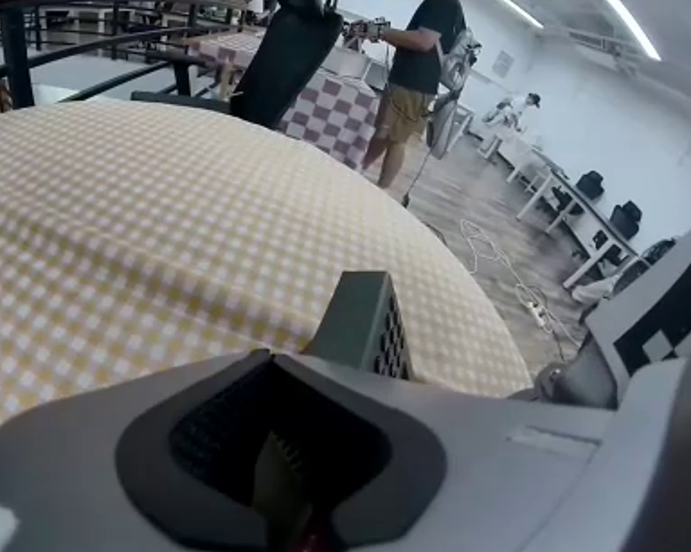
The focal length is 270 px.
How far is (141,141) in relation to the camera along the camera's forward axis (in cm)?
27.9

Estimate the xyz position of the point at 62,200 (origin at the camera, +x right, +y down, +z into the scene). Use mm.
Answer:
(-298, -69, 180)

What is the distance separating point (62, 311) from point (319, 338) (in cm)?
20.5

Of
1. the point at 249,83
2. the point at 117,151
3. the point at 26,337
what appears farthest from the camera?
the point at 249,83

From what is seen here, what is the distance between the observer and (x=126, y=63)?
1.72 metres

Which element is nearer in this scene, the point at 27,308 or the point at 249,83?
the point at 27,308

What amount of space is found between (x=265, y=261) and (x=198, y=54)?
1239 millimetres

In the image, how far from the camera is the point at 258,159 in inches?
14.65

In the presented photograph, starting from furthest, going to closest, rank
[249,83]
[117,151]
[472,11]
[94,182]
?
[472,11]
[249,83]
[117,151]
[94,182]

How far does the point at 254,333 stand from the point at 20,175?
0.35 metres

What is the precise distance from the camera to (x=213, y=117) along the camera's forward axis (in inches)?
15.35

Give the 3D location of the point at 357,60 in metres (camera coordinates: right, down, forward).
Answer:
(0.132, -1.176, 1.239)

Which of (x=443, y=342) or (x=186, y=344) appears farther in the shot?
(x=443, y=342)

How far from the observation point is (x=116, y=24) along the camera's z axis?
145.8 centimetres

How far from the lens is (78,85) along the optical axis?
1528 millimetres

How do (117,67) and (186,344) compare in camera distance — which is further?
(117,67)

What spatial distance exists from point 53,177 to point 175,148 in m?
0.17

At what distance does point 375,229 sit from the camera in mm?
397

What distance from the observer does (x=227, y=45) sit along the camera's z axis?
0.85 m

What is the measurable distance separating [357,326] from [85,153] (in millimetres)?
390

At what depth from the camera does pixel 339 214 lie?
37.7 centimetres

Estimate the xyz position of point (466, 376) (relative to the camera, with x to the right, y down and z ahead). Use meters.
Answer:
(0.144, 0.119, 0.323)

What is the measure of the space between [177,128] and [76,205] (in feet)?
0.73
